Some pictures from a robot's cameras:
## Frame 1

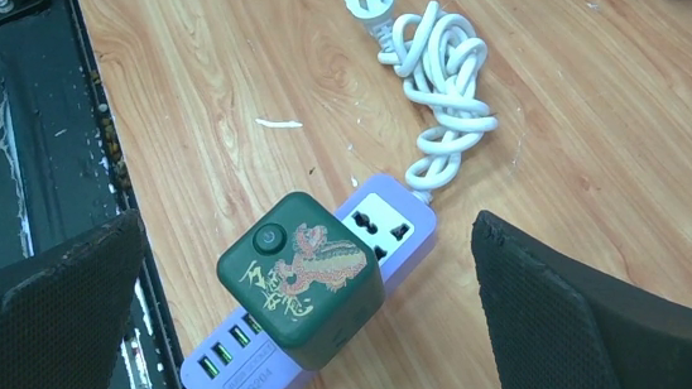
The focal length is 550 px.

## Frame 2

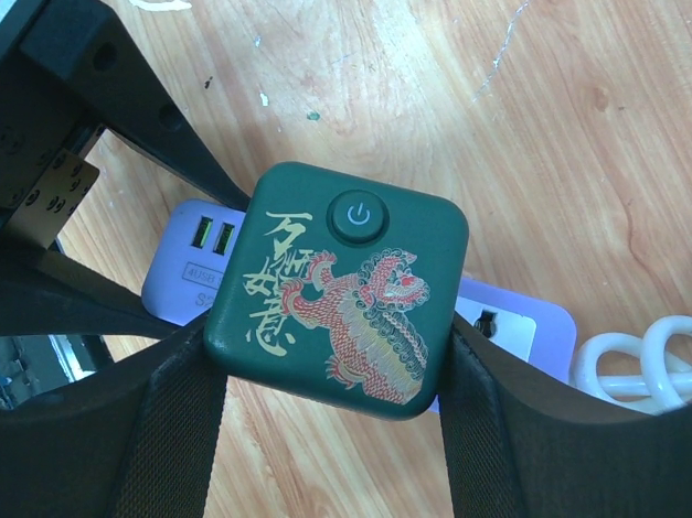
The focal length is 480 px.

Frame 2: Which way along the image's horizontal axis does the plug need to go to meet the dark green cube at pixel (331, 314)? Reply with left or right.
Right
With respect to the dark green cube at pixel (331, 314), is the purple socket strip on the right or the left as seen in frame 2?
Right
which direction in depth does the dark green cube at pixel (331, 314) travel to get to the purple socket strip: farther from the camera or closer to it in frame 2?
Farther
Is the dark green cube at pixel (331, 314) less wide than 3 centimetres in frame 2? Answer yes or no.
No
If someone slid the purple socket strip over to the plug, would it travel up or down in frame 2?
Up
